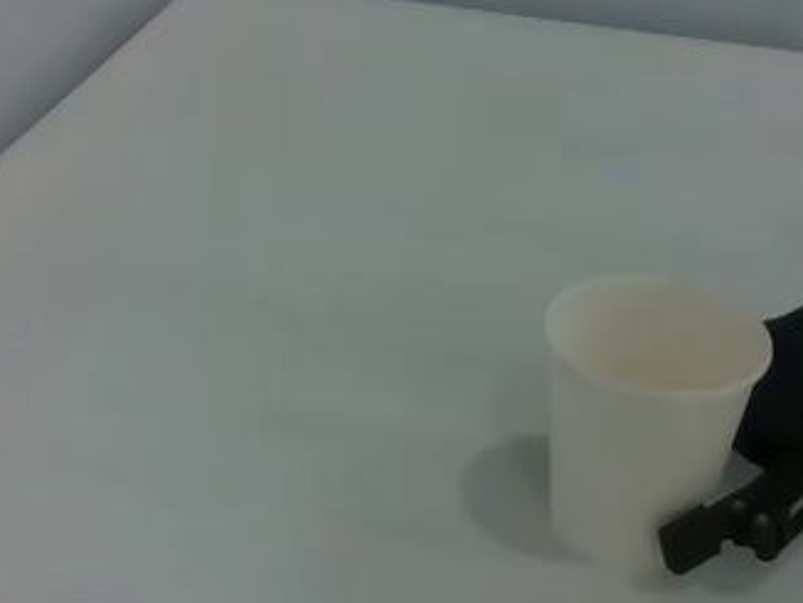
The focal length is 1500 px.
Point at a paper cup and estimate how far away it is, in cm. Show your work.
Position in the image: (658, 363)
Edges: (569, 547), (680, 286)
Span in the image = √((680 - 569)² + (547 - 286)²) = 284 px
Physical span ≈ 9.8 cm
Depth = focal length × physical span / span in the image = 1500 × 9.8 / 284 = 51.8 cm
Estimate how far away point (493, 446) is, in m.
0.572
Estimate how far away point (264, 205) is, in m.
0.714
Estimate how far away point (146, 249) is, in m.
0.677
